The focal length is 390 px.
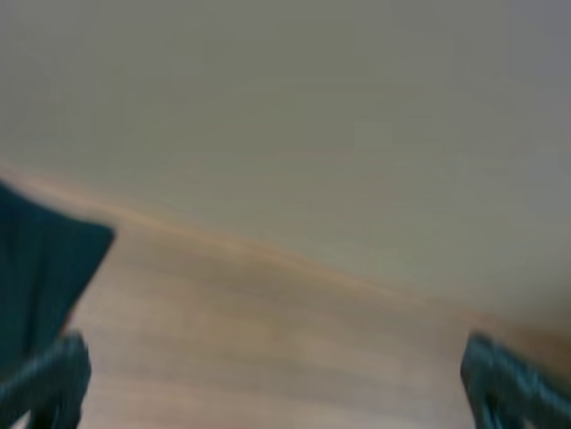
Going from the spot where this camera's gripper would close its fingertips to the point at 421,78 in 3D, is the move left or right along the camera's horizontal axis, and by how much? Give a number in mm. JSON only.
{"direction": "right", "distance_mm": 149}

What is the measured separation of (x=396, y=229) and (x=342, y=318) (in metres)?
0.160

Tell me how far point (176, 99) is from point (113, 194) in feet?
0.622

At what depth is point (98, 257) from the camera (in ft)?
1.574

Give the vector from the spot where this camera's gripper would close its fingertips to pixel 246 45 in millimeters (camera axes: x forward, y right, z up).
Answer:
(300, -37, 207)

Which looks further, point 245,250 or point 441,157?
point 245,250

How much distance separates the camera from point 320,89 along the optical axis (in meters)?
0.430

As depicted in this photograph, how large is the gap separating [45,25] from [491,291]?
770mm

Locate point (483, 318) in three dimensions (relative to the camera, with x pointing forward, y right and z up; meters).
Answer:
(0.752, 0.385, -0.202)

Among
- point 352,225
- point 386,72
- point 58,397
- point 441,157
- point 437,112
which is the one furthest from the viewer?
point 352,225

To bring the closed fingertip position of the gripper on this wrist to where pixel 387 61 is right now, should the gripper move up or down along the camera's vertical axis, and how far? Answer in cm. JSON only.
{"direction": "up", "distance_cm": 19.4}

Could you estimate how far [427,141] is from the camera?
477 millimetres

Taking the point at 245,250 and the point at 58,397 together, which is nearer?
the point at 58,397

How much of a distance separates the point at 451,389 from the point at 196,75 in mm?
569

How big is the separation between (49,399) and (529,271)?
74.7cm

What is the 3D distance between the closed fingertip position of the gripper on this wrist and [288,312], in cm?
47.3

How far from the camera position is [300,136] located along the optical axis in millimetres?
473

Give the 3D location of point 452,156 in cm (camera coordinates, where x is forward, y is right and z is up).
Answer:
(49.3, 21.2, 7.3)

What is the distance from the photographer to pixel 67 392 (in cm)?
8.4

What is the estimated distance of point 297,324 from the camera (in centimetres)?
54.8

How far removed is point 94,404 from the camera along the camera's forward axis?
37.1 centimetres

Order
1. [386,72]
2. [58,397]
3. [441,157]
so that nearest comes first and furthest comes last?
1. [58,397]
2. [386,72]
3. [441,157]

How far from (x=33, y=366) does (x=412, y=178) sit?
1.643 ft

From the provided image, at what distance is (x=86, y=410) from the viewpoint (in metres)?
0.365

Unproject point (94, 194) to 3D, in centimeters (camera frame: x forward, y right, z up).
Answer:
(54.3, -27.2, 2.8)

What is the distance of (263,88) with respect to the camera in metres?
0.430
